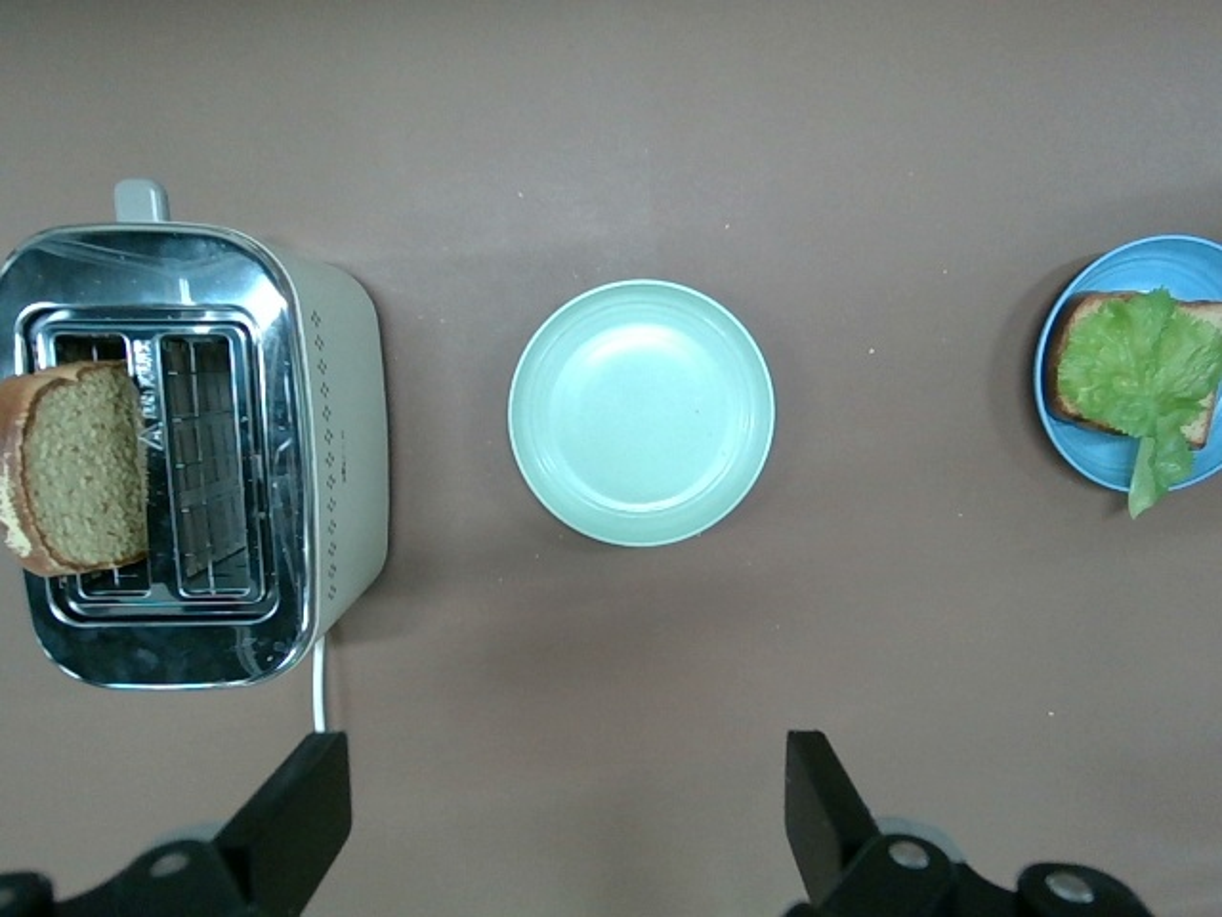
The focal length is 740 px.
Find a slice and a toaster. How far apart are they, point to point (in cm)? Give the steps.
Slice: pixel (73, 491), depth ≈ 36.0 cm
Toaster: pixel (249, 344), depth ≈ 38.1 cm
Difference across the image ≈ 10.7 cm
Depth difference = 38.1 − 36.0 = 2.1 cm
Distance = √(difference across the image² + depth difference²) = √(10.7² + 2.1²) = 10.9 cm
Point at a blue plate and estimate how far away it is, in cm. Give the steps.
Location: (642, 411)
Edges: (508, 413), (774, 413)
Apparent span = 774 − 508 = 266 px
True span ≈ 19.9 cm
Depth = focal length × true span ÷ apparent span = 740 × 19.9 ÷ 266 = 55.4 cm
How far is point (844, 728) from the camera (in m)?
0.624
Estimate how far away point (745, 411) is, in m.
0.566
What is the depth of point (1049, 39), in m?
0.552
